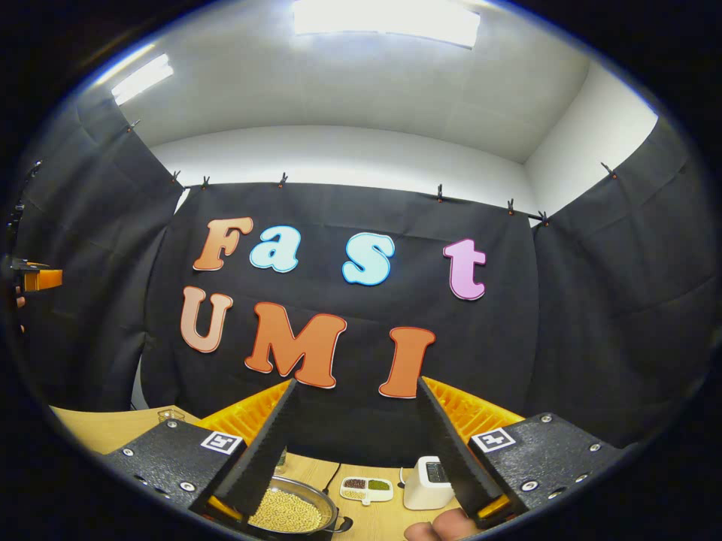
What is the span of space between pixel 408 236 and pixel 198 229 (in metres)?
0.920

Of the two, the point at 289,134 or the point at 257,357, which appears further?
the point at 289,134

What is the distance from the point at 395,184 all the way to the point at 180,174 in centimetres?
201.6

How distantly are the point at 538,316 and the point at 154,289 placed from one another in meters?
1.656

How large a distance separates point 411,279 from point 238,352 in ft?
2.191

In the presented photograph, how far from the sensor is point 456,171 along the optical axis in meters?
1.630

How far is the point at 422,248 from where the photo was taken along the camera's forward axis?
833 mm

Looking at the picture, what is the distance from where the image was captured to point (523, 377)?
2.229 feet

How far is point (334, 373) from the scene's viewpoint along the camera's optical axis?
703 mm

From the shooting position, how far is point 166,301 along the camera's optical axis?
797mm

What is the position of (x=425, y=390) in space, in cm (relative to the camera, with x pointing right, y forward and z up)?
(3.8, 12.2, -7.9)

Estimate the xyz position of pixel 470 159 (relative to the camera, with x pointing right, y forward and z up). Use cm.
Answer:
(91.4, 167.6, 105.1)

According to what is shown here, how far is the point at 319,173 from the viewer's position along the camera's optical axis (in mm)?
1624

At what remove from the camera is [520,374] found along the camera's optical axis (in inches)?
26.93

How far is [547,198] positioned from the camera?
1366 millimetres

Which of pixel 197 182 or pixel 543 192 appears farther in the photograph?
pixel 543 192

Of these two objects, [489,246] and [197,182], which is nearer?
[489,246]
